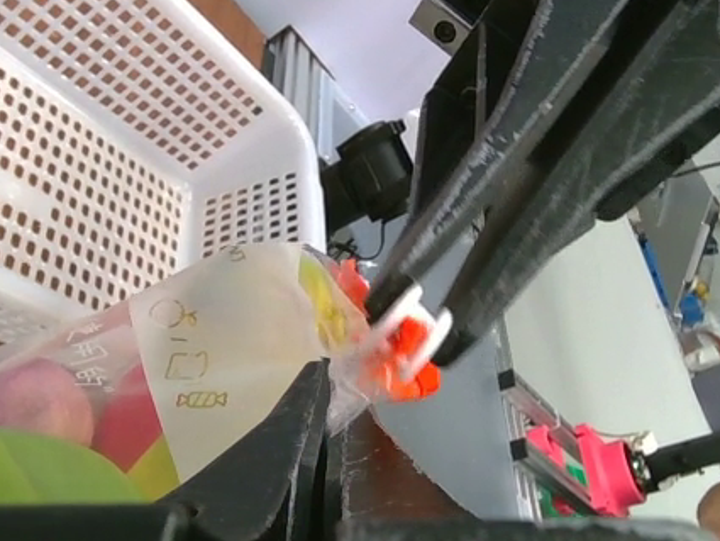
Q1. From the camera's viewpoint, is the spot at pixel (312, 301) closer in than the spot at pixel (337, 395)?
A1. no

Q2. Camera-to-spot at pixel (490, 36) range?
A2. Around 15.3 cm.

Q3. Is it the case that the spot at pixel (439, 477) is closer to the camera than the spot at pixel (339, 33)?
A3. yes

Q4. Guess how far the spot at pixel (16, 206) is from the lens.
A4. 39.3 cm or so.

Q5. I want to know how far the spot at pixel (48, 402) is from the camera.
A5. Depth: 17.5 cm.

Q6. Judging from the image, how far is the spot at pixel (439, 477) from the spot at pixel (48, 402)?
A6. Best guess: 59.5 cm.

